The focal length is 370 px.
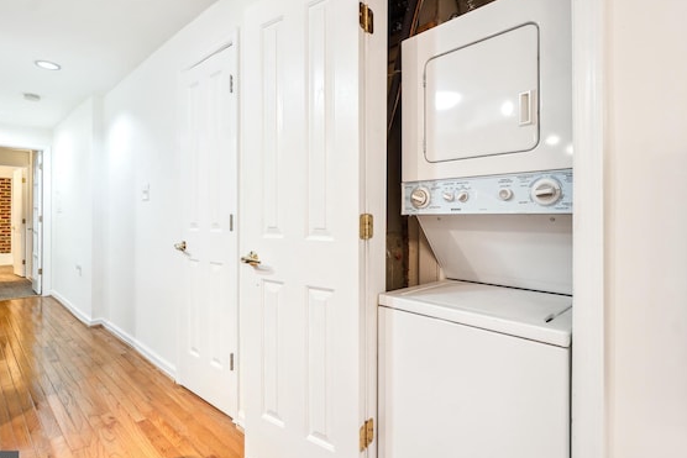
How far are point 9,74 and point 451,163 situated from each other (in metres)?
4.07

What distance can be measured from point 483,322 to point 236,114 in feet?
5.38

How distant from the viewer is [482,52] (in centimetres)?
122

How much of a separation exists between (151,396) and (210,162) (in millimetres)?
1571

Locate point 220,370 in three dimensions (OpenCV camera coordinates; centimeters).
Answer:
(-74, 85, 224)

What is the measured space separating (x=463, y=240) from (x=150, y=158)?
2.57 m

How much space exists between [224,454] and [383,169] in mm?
1596

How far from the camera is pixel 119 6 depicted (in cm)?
219

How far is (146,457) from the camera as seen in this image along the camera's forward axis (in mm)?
1816

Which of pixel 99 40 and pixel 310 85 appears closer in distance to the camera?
pixel 310 85

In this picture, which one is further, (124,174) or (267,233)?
(124,174)

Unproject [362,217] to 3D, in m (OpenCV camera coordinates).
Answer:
(0.07, -0.04, 1.37)

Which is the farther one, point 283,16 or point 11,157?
point 11,157

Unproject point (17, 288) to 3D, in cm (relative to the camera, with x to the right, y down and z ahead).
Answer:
(-523, 95, 583)

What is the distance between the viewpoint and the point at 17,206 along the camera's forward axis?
7404mm

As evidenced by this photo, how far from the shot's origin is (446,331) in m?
1.19

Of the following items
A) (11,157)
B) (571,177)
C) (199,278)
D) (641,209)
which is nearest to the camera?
(641,209)

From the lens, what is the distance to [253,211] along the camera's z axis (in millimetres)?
1722

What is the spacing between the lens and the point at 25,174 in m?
6.60

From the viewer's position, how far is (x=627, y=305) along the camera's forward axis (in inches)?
34.8

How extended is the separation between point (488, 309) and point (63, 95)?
4634 millimetres

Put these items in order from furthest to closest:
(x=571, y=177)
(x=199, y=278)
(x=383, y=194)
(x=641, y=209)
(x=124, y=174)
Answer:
(x=124, y=174), (x=199, y=278), (x=383, y=194), (x=571, y=177), (x=641, y=209)

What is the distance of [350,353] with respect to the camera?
4.56 ft
